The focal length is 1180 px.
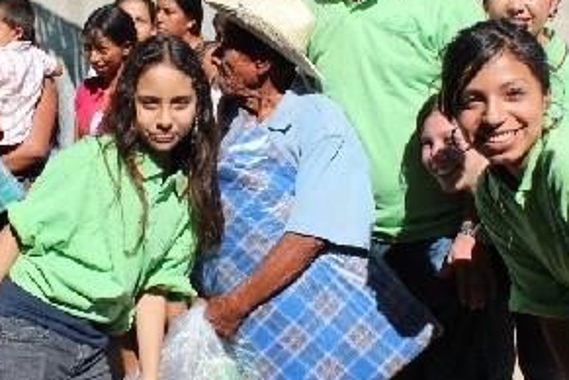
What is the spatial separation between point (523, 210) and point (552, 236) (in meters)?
0.09

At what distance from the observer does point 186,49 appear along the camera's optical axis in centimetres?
308

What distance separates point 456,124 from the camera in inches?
112

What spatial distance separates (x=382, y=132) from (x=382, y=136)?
0.01 meters

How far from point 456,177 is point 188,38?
2.17 m

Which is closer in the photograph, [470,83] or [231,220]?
[470,83]

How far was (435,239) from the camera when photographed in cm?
341

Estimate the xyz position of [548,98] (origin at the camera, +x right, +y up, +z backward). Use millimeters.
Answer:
(570, 197, -2576)

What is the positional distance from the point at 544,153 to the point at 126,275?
111 centimetres

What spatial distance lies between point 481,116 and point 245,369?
3.57ft

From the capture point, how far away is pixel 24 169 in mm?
4275

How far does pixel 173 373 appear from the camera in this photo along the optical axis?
3133mm

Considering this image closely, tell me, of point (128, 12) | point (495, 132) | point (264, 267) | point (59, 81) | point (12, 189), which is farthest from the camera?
point (59, 81)

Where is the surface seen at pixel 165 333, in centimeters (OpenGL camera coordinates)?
(-32, -39, -317)

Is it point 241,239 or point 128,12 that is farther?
point 128,12

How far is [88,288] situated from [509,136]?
3.63 ft

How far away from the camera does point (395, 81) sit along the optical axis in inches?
131

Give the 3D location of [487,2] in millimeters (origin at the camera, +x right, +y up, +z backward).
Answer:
(625, 576, -3646)

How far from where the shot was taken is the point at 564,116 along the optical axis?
2.81 meters

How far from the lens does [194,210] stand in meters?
3.07

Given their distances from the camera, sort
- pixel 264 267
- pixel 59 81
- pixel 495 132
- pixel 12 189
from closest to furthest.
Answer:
1. pixel 495 132
2. pixel 264 267
3. pixel 12 189
4. pixel 59 81

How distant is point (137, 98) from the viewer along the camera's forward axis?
9.92ft
